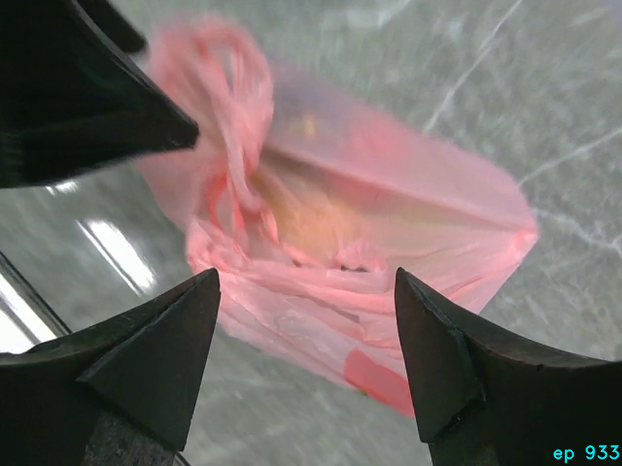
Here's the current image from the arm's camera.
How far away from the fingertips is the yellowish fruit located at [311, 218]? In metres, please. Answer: Around 0.224 m.
